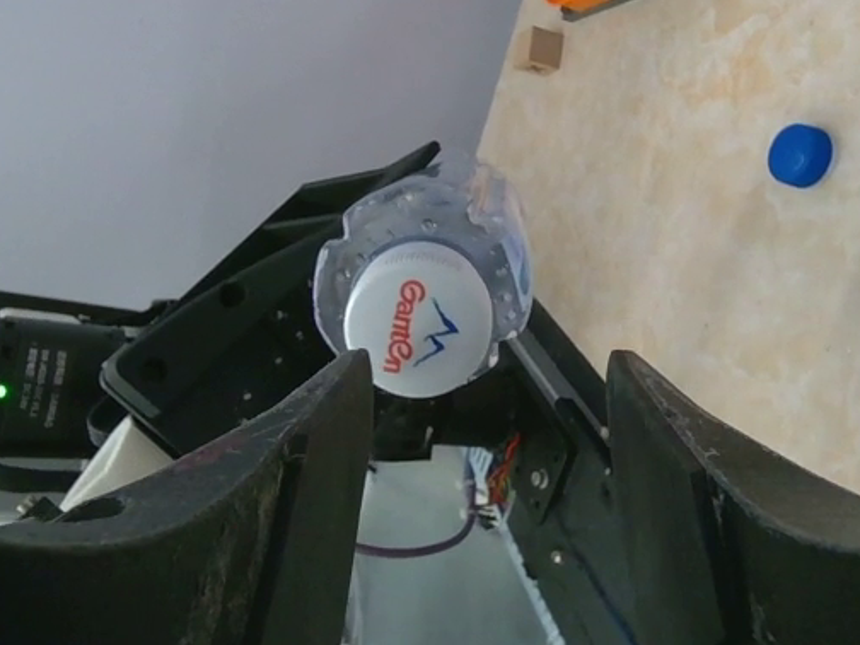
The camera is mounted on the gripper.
Switching sharp focus from the white cap seen at (417, 311) to the blue cap seen at (799, 161), should the focus distance move nearer or farther?
farther
Zoomed in at the bottom of this image and scrolling up, which of the white cap seen at (417, 311) or the blue cap seen at (799, 161) comes into view first?
the white cap
In a mirror-image copy of the picture, is the blue cap seen at (799, 161) farther right than the white cap seen at (417, 311)?
no
Reading the photo row by row from the top, which of the blue cap seen at (799, 161) or the white cap seen at (417, 311) would you reach first?
the blue cap
If the arm slides the blue cap seen at (799, 161) to the right in the image, does that move it away from or toward the white cap seen at (417, 311)?
away from
